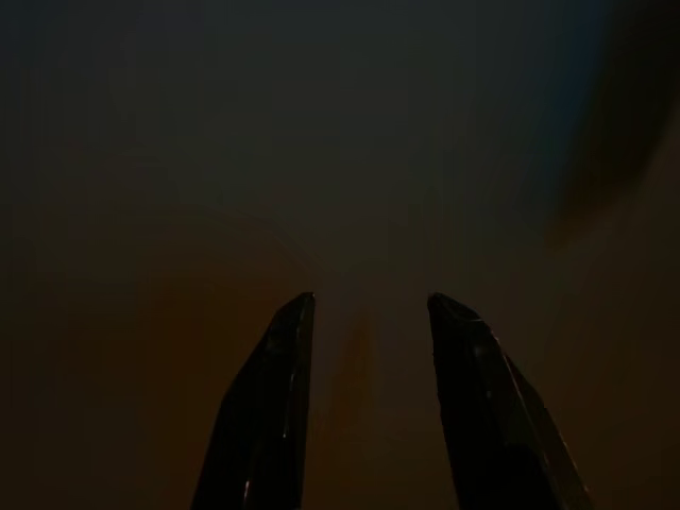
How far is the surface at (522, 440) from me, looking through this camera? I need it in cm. 6.4
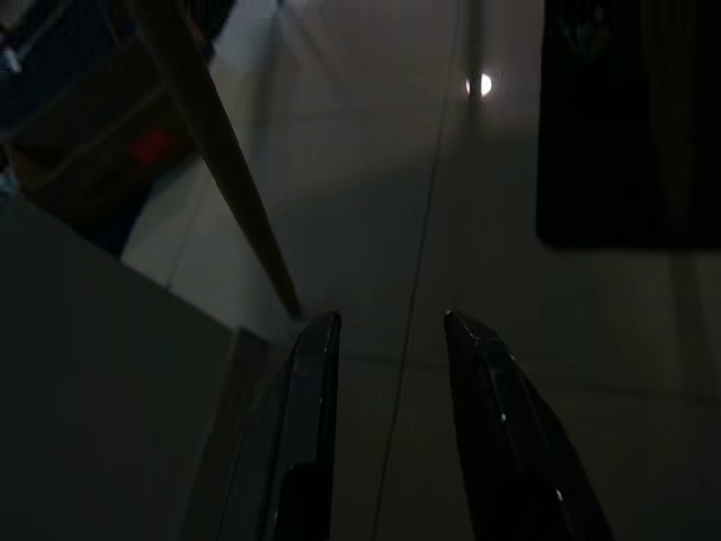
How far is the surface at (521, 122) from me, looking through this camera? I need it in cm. 86.2
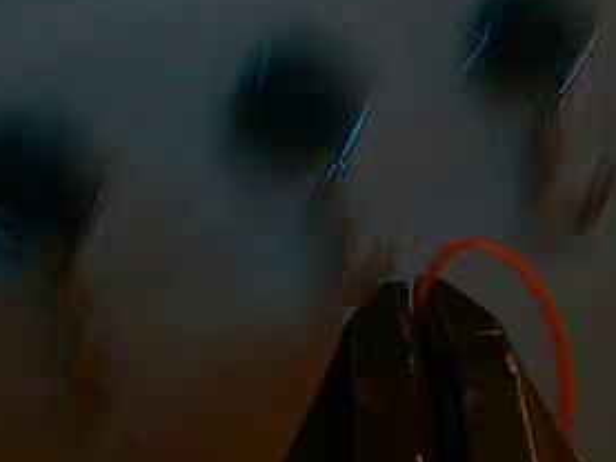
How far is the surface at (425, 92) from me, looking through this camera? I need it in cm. 14.5
